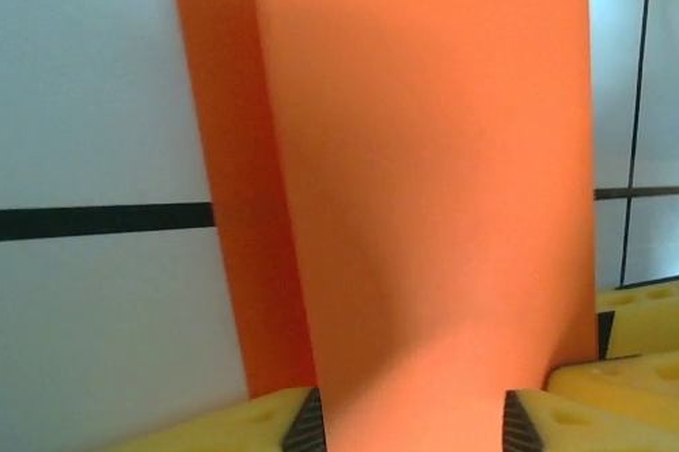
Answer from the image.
What tool-frame translation puts the tip on the orange paper @ 428,68? Roughly is fine.
2 mm right, 54 mm up, 29 mm forward

